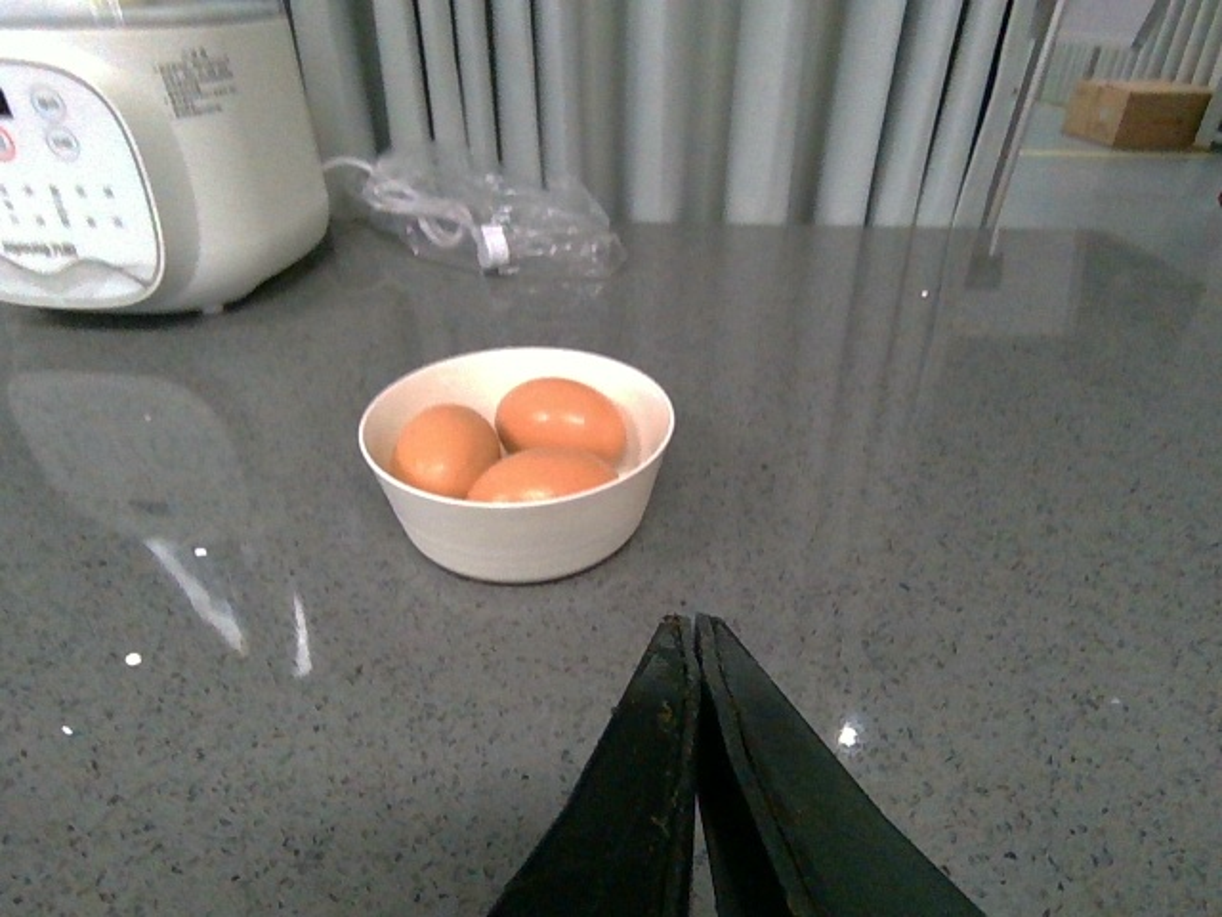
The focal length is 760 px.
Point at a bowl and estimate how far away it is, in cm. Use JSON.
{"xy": [545, 539], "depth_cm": 25.6}
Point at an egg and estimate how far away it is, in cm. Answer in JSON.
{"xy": [447, 444], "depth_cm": 28.5}
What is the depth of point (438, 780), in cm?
21.3
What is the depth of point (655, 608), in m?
0.270
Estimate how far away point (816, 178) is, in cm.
69.7
